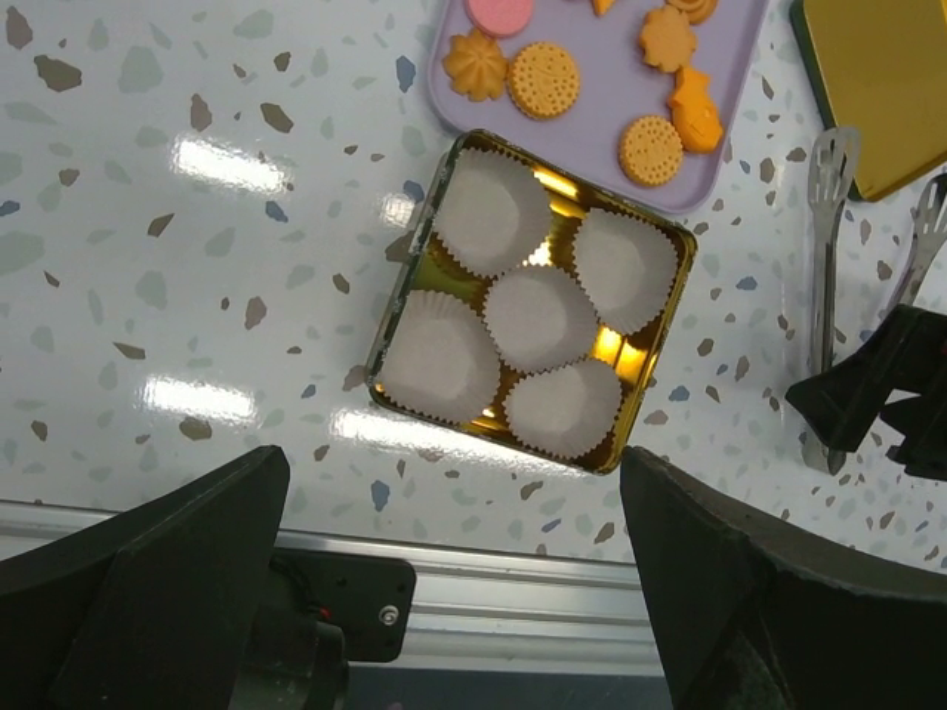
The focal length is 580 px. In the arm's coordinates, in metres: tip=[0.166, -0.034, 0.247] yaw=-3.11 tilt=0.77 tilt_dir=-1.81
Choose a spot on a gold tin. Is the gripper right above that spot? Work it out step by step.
Gold tin: pixel (429, 269)
Going straight down, the gripper lands at: (378, 366)
Gap right in the picture: about 0.034 m
Gap up in the picture: about 0.057 m
Picture right, in the arm's axes = (cos(yaw), sin(yaw)) = (cos(-3.11), sin(-3.11)) = (-1.000, -0.032)
Picture up, in the arm's axes = (-sin(yaw), cos(yaw)) = (0.032, -1.000)
Move = gap right * picture right + gap up * picture up = 0.034 * (-1.000, -0.032) + 0.057 * (0.032, -1.000) = (-0.032, -0.058) m
Goal = tip + move = (0.166, -0.034) + (-0.032, -0.058) = (0.134, -0.092) m
Distance to move = sqrt((-0.032)^2 + (-0.058)^2) = 0.066 m
Lined up (within 0.02 m)? 0.066 >= 0.02, so no
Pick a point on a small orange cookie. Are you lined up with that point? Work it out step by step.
Small orange cookie: pixel (648, 151)
Going straight down, the gripper lands at: (378, 366)
Gap right in the picture: about 0.191 m
Gap up in the picture: about 0.143 m
Picture right, in the arm's axes = (cos(yaw), sin(yaw)) = (cos(-3.11), sin(-3.11)) = (-1.000, -0.032)
Picture up, in the arm's axes = (-sin(yaw), cos(yaw)) = (0.032, -1.000)
Move = gap right * picture right + gap up * picture up = 0.191 * (-1.000, -0.032) + 0.143 * (0.032, -1.000) = (-0.186, -0.149) m
Goal = tip + move = (0.166, -0.034) + (-0.186, -0.149) = (-0.020, -0.183) m
Distance to move = sqrt((-0.186)^2 + (-0.149)^2) = 0.238 m
Lined up (within 0.02 m)? 0.238 >= 0.02, so no
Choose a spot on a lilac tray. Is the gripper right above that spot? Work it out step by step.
Lilac tray: pixel (623, 89)
Going straight down, the gripper lands at: (378, 366)
Gap right in the picture: about 0.174 m
Gap up in the picture: about 0.186 m
Picture right, in the arm's axes = (cos(yaw), sin(yaw)) = (cos(-3.11), sin(-3.11)) = (-1.000, -0.032)
Picture up, in the arm's axes = (-sin(yaw), cos(yaw)) = (0.032, -1.000)
Move = gap right * picture right + gap up * picture up = 0.174 * (-1.000, -0.032) + 0.186 * (0.032, -1.000) = (-0.168, -0.192) m
Goal = tip + move = (0.166, -0.034) + (-0.168, -0.192) = (-0.002, -0.226) m
Distance to move = sqrt((-0.168)^2 + (-0.192)^2) = 0.255 m
Lined up (within 0.02 m)? 0.255 >= 0.02, so no
